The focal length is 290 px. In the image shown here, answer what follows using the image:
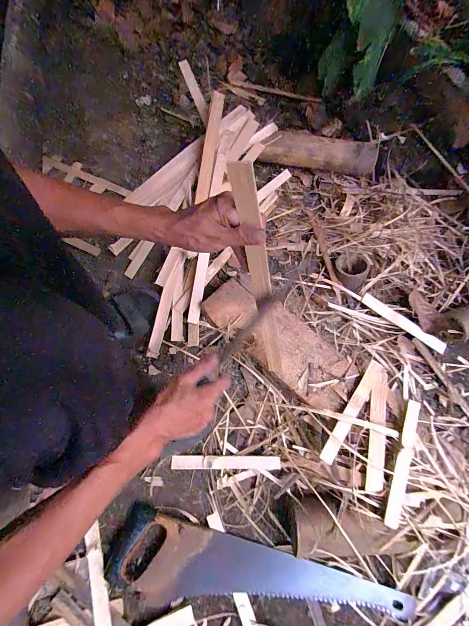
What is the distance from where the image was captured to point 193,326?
616 millimetres

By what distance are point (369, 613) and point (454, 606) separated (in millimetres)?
138

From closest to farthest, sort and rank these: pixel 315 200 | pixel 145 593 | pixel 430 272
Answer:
pixel 145 593 → pixel 430 272 → pixel 315 200

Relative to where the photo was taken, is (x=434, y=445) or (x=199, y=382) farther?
(x=434, y=445)

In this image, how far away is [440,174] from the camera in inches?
29.10

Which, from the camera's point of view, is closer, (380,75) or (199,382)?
(199,382)

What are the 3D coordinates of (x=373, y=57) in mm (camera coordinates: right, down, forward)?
(294, -541, 614)

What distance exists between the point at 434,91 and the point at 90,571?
1.200 metres

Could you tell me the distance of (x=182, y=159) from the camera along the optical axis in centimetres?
68.5

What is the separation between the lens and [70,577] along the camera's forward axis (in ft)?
1.593

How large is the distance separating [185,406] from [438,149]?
33.66 inches

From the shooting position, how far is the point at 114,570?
1.587 ft

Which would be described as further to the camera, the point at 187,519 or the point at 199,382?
the point at 187,519

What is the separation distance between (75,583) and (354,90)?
1.172 meters

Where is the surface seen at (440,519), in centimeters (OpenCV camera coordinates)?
(33.9, 33.9, 47.6)

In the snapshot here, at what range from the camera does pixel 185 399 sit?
387 millimetres

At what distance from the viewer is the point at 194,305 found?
61.2 centimetres

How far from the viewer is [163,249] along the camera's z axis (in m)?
0.659

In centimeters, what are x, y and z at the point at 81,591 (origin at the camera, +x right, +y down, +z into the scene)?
(-25.4, 46.1, 48.0)

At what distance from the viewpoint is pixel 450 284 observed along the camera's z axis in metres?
0.666

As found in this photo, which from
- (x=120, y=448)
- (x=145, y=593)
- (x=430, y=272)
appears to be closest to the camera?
(x=120, y=448)

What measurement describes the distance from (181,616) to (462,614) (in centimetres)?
46.1

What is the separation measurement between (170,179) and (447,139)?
679 millimetres
